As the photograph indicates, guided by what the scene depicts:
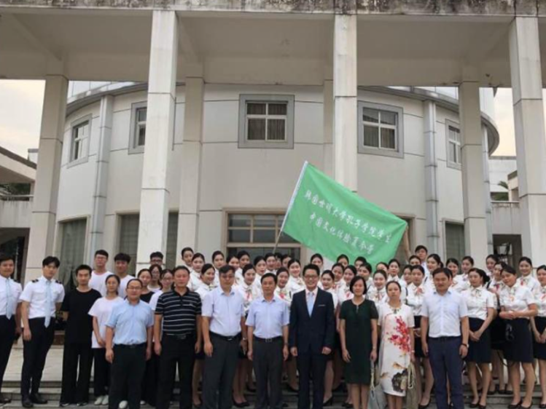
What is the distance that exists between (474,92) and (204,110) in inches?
258

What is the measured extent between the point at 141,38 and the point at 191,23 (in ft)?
4.68

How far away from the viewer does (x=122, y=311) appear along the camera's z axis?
18.0ft

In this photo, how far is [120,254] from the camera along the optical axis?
240 inches

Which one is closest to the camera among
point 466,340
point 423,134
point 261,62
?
point 466,340

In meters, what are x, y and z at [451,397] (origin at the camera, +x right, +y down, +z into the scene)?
(1.81, 1.96, 5.35)

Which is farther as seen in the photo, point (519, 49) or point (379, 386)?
point (519, 49)

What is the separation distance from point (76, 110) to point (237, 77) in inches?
253

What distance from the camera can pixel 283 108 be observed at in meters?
13.6

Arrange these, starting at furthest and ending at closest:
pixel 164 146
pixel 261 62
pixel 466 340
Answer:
pixel 261 62 > pixel 164 146 > pixel 466 340

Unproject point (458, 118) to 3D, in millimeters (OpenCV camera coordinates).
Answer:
(5484, -2558, 15346)

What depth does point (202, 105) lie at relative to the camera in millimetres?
11882

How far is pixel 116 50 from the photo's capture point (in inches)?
456

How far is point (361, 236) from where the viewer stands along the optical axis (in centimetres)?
733

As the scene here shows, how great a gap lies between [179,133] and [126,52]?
2710mm

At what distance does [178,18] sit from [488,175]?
12.1 m

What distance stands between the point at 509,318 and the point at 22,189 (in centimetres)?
3267

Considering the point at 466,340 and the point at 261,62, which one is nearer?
the point at 466,340

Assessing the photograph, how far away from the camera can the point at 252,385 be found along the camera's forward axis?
660cm

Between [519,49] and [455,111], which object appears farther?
[455,111]

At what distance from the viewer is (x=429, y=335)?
214 inches

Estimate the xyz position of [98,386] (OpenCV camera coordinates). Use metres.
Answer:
(-1.97, 2.05, 6.13)

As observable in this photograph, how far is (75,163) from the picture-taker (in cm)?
1562
